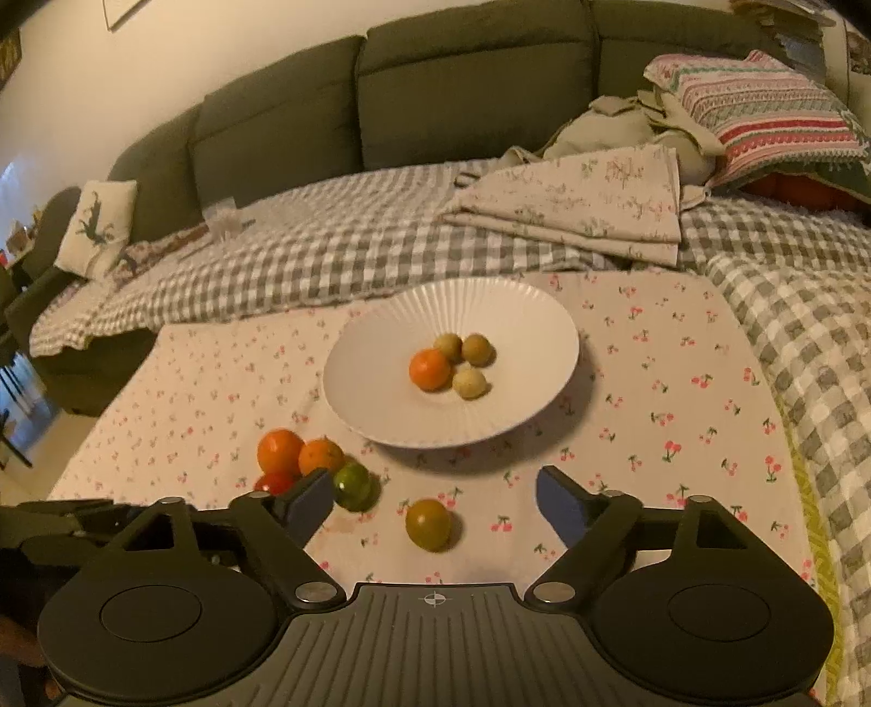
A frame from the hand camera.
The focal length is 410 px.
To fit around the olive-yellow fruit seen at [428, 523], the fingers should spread 1.1in.
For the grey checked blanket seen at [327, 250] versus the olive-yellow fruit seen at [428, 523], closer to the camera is the olive-yellow fruit.
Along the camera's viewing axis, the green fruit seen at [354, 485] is 10.7in out.
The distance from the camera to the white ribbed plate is 14.9in.
